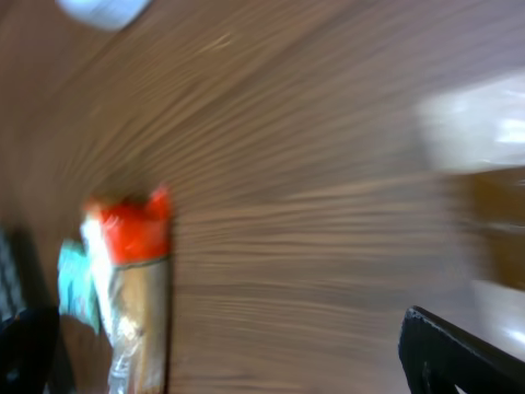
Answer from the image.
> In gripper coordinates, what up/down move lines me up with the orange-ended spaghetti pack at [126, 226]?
Go 4.1 inches down.
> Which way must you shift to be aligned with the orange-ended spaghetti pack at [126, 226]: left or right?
Left for the orange-ended spaghetti pack at [126, 226].
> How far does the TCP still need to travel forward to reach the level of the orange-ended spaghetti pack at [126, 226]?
About 9.4 inches along the axis.
